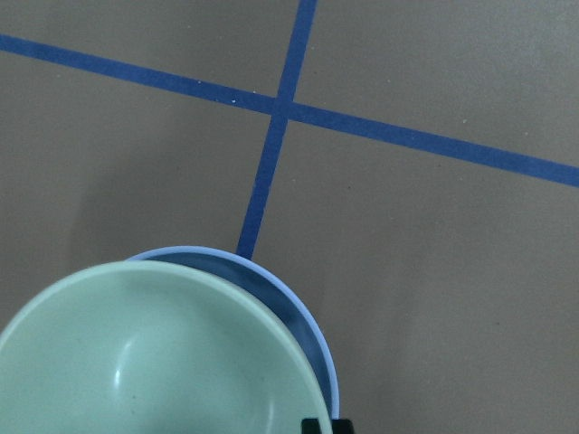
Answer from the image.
1. Pixel (302,194): more than 320 mm from the lens or not?
no
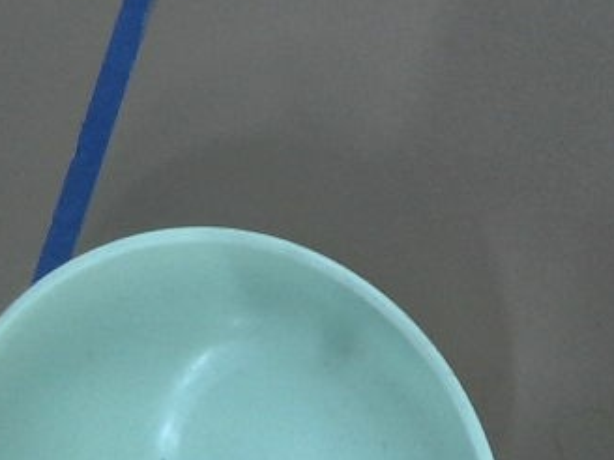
2. Pixel (603,258): more than 500 mm from the lens or not?
no
